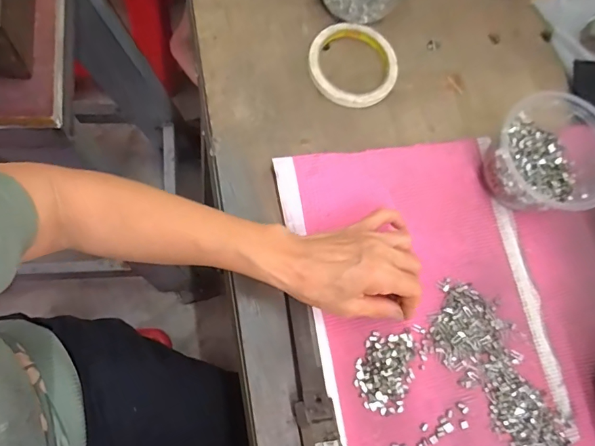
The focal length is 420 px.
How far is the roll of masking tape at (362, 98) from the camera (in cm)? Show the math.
Edges: (308, 65), (398, 65)
Real span ≈ 9.8 cm
Apparent span = 398 - 308 = 90 px
Distance = focal length * real span / apparent span = 420 * 9.8 / 90 = 45.7 cm
